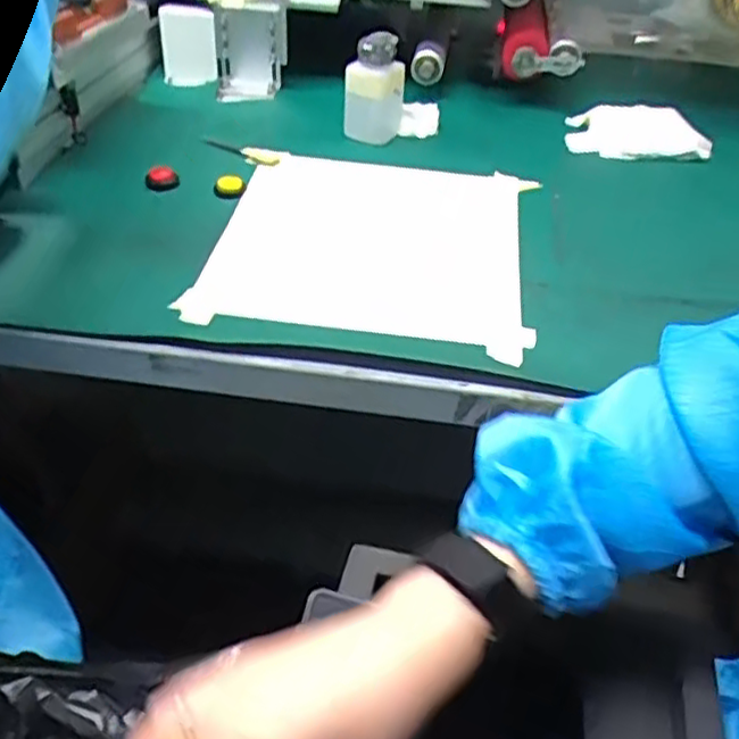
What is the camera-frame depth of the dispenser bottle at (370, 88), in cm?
92.6
